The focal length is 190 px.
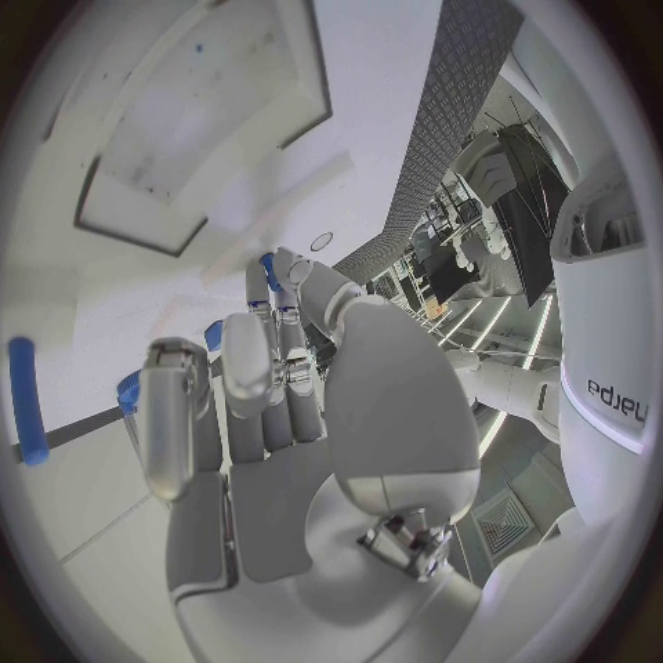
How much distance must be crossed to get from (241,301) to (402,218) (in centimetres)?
24.1

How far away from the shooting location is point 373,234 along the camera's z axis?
0.766 feet

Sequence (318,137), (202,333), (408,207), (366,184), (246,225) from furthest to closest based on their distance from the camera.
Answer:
(408,207), (202,333), (366,184), (246,225), (318,137)

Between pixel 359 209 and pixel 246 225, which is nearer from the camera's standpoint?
pixel 246 225

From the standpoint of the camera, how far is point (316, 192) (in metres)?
0.100

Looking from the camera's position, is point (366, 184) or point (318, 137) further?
point (366, 184)

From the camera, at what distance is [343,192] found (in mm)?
115

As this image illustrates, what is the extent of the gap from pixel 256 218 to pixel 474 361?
0.510 meters

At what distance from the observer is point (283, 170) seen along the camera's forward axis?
72 millimetres

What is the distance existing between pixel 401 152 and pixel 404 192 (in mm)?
74

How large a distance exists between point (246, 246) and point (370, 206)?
4.68 inches

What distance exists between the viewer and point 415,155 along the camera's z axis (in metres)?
0.120

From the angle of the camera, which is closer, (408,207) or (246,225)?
(246,225)

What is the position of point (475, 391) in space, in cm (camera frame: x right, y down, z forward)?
(38.3, 12.5, 37.0)

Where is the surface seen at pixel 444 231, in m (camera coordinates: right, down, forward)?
(1.657, -1.104, 2.133)

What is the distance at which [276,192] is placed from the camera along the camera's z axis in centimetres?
8.1

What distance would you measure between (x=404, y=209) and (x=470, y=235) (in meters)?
2.736

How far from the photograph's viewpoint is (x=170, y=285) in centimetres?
8.7

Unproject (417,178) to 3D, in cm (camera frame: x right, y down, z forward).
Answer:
(9.9, -12.9, 15.8)

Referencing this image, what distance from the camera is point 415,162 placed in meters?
0.130

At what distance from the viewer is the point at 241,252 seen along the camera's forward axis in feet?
0.344

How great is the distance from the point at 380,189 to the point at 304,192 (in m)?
0.086

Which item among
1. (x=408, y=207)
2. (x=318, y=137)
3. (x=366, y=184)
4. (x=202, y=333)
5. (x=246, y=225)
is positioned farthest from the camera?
(x=408, y=207)
